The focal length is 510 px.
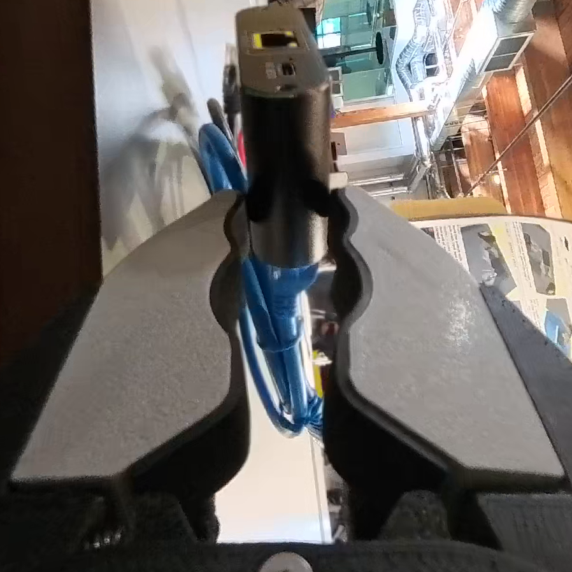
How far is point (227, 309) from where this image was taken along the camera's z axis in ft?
0.345

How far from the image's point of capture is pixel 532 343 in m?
0.083

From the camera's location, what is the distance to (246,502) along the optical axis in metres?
0.278

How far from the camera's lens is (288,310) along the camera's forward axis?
17.1cm

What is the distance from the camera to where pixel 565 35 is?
4653 millimetres

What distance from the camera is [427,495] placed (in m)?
0.064
